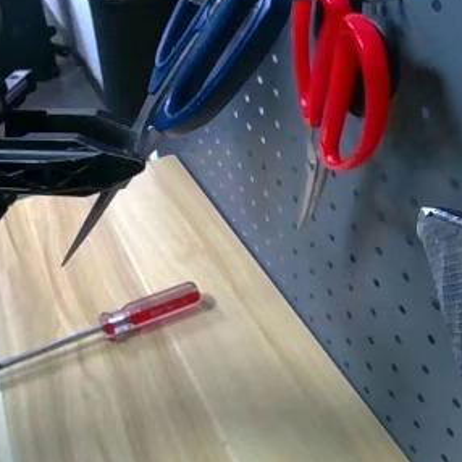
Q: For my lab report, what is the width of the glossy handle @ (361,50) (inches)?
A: Approximately 1.0 in.
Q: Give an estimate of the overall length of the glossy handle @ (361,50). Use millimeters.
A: About 67 mm.
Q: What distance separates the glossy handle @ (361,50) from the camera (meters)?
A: Depth: 0.258 m.
